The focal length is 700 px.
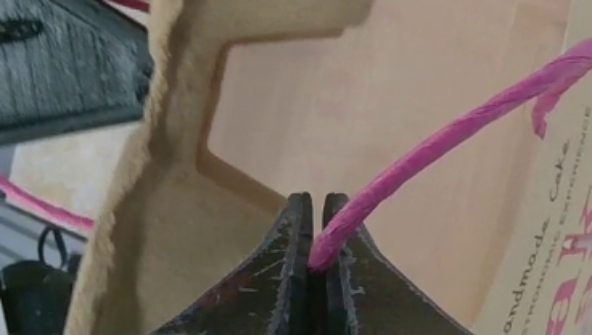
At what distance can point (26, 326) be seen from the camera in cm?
53.6

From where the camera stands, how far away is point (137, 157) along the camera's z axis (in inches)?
5.56

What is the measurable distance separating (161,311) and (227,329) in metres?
0.08

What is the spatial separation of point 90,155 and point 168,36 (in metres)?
0.61

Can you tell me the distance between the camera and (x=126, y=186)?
0.464 ft

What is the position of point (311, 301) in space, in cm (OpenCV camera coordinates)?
(0.2, 2.0, 10.5)

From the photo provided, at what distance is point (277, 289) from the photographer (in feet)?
0.31

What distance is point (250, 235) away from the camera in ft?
0.53

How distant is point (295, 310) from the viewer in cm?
9.1

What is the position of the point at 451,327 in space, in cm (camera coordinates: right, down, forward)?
(1.8, 1.8, 8.0)

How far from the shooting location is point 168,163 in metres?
0.15

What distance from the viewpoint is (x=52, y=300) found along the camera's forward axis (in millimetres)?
549

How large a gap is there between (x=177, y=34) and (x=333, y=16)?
0.114 ft

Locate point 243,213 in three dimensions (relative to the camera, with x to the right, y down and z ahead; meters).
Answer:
(-0.011, 0.010, 0.159)

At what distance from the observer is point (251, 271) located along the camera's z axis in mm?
102
